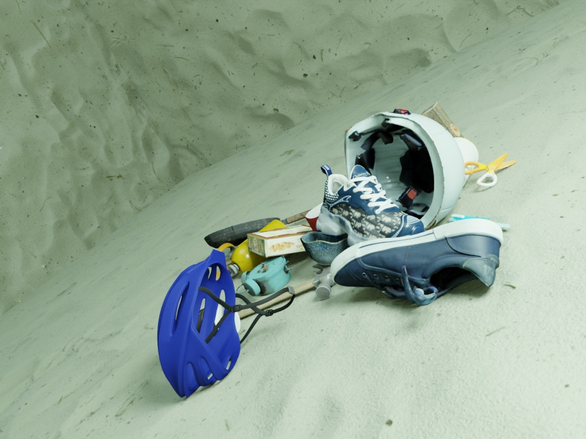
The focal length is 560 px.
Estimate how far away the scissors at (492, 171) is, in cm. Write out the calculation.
Opposite edges: (465, 174), (516, 162)
Physical size across the view ≈ 10.3 cm
Size in pixels = √((516 - 465)² + (174 - 162)²) = 52 px
Distance = focal length · physical size / size in pixels = 560 · 10.3 / 52 = 110.9 cm
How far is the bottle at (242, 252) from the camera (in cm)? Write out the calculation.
Opposite edges: (227, 268), (285, 226)
Physical size across the view ≈ 17.1 cm
Size in pixels = √((285 - 227)² + (268 - 226)²) = 72 px
Distance = focal length · physical size / size in pixels = 560 · 17.1 / 72 = 133.0 cm
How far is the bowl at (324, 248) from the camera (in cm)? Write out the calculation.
Opposite edges: (303, 245), (348, 245)
Physical size across the view ≈ 8.7 cm
Size in pixels = 348 - 303 = 45 px
Distance = focal length · physical size / size in pixels = 560 · 8.7 / 45 = 108.3 cm
